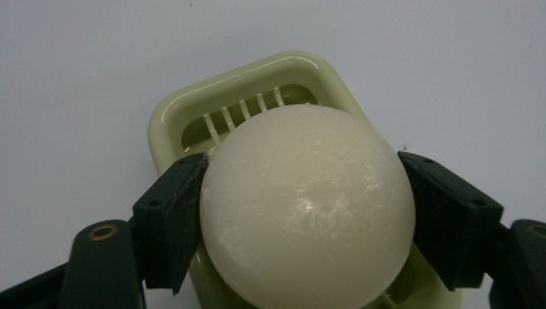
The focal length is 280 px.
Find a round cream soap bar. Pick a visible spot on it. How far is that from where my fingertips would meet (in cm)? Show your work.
Where the fingertips would meet: pixel (296, 173), depth ≈ 11.4 cm
Round cream soap bar: pixel (308, 209), depth ≈ 7.1 cm
Forward = object depth - fingertip depth = 7.1 - 11.4 = -4.3 cm
Right of the fingertips ≈ -0.1 cm
Down from the fingertips ≈ 0.6 cm
Straight-line distance = √(forward² + right² + down²) = √((-4.3)² + (-0.1)² + 0.6²) = 4.3 cm
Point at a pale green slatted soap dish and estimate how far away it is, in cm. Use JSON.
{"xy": [290, 79], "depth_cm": 13.0}
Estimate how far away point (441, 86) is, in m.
0.158
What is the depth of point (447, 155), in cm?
14.4
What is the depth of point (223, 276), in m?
0.073
